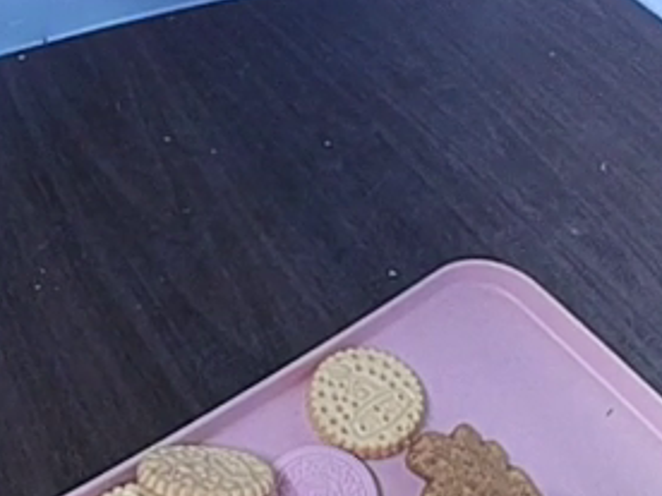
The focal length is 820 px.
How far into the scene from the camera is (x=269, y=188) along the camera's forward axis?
409 mm

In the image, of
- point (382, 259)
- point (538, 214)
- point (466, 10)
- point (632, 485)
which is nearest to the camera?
point (632, 485)

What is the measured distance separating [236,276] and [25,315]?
0.317 ft

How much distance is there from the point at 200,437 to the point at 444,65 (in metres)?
0.298

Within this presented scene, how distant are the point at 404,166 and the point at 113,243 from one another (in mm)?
160

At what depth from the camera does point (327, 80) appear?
476 millimetres

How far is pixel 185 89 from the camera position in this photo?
452 millimetres

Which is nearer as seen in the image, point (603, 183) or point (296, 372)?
point (296, 372)

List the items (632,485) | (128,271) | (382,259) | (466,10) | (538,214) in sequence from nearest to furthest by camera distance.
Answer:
(632,485) → (128,271) → (382,259) → (538,214) → (466,10)

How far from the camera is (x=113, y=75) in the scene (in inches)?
17.79

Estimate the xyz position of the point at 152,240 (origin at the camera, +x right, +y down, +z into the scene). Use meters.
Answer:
(-0.084, -0.003, 0.375)

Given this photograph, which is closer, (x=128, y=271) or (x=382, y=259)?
(x=128, y=271)

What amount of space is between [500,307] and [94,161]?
21.4 centimetres

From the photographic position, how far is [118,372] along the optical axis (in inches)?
12.85

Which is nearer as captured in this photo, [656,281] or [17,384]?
[17,384]

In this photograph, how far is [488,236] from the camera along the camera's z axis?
1.342 ft

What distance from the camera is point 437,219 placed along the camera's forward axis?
0.411 m

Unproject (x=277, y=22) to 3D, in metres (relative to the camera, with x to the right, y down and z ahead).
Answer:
(-0.033, -0.145, 0.510)

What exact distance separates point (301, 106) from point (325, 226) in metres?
0.092

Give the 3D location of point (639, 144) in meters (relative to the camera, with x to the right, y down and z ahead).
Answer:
(0.192, -0.060, 0.479)

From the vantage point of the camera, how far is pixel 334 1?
538 millimetres

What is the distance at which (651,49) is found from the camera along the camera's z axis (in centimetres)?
56.1

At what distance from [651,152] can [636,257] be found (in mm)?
95
